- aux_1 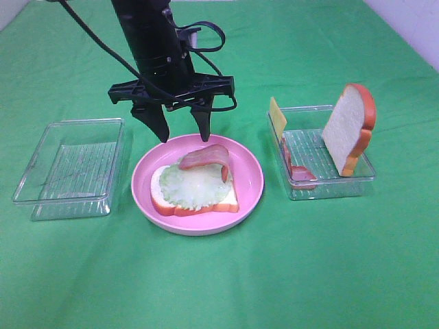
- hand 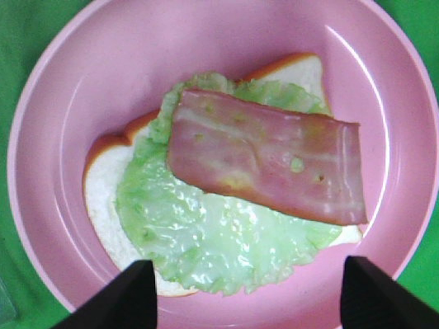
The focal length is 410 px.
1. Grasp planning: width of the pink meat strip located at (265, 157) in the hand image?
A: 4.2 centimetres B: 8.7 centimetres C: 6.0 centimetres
A
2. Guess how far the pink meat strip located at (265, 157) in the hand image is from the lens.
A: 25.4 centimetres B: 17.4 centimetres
B
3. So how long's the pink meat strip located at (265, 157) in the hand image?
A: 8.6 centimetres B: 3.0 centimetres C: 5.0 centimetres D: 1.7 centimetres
A
